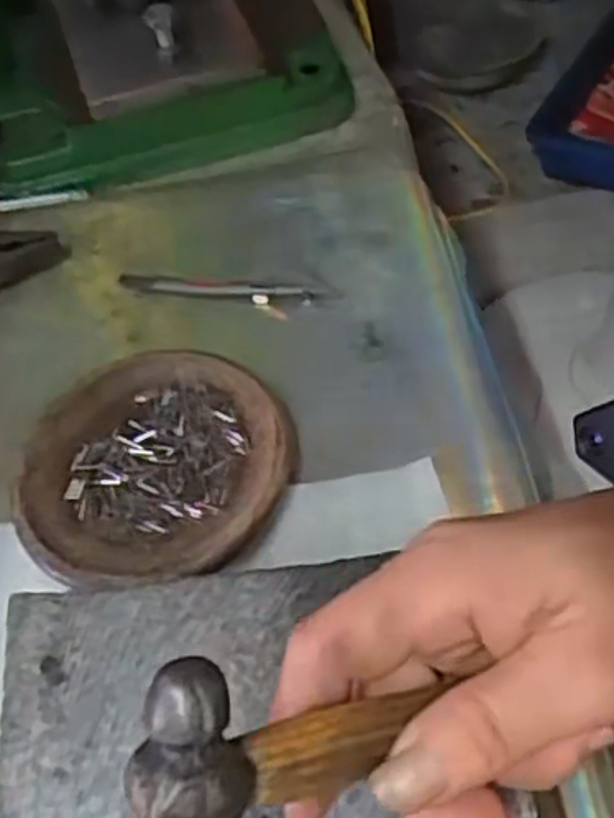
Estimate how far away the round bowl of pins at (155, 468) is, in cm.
39.8
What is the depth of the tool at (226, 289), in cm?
46.7
